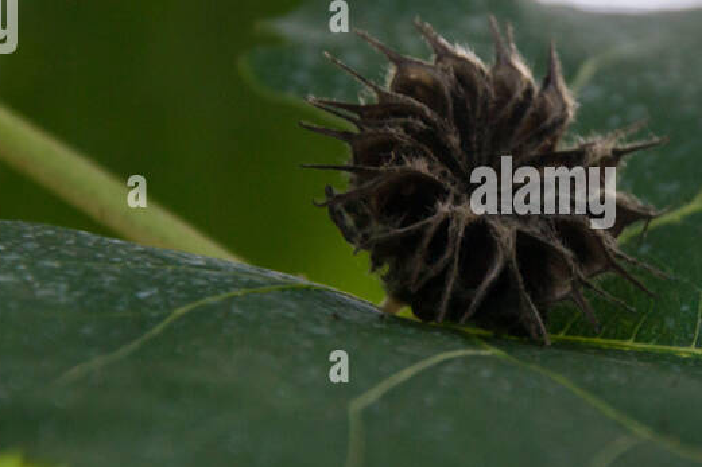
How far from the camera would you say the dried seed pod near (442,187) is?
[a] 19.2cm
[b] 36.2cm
[a]
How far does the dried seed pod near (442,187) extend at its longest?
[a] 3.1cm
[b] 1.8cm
[a]
